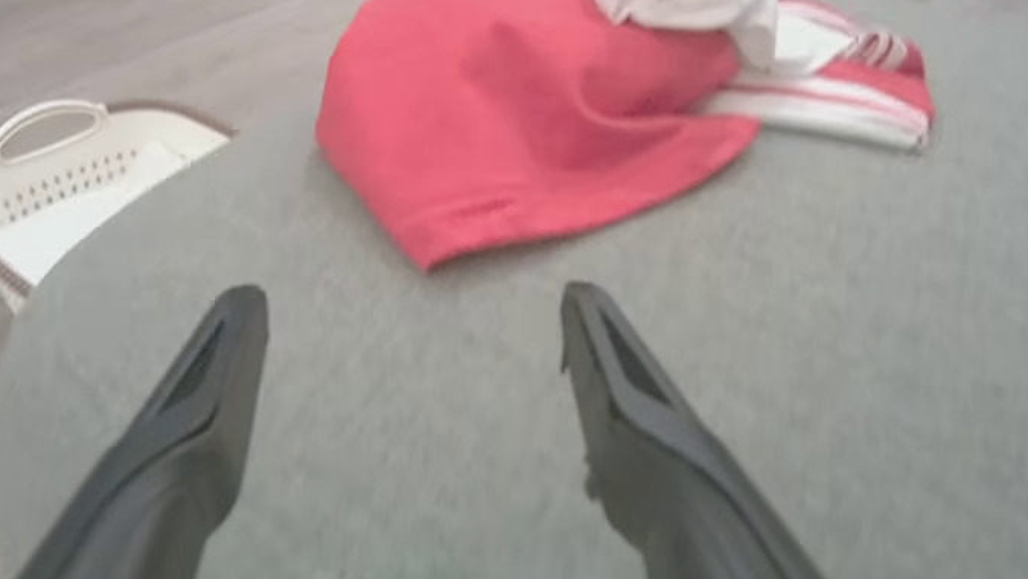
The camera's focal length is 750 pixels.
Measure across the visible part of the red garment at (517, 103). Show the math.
Real span ~ 14.9 cm
Edge pixels: (323, 151), (733, 51)
Span in the image = sqrt((733 - 323)**2 + (151 - 51)**2) = 422 px
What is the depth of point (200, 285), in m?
0.23
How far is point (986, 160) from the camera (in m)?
0.26
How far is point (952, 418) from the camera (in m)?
0.18
